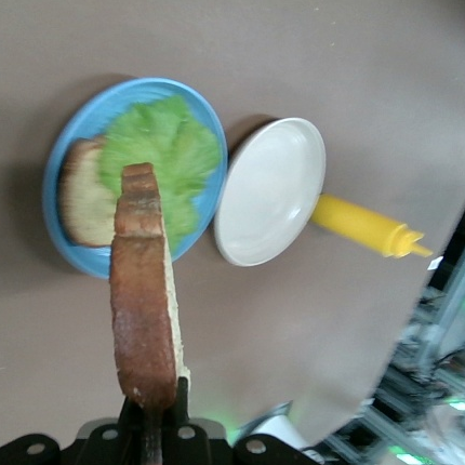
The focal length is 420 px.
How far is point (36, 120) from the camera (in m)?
0.341
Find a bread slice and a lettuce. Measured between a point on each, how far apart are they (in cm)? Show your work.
Bread slice: pixel (88, 204), depth: about 38.0 cm
Lettuce: pixel (157, 132), depth: about 39.3 cm
Difference across the image: about 9.3 cm
Depth difference = 39.3 - 38.0 = 1.3 cm
Straight-line distance = sqrt(difference across the image^2 + depth difference^2) = sqrt(9.3^2 + 1.3^2) = 9.4 cm
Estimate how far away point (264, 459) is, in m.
0.104
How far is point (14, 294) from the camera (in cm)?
39.1
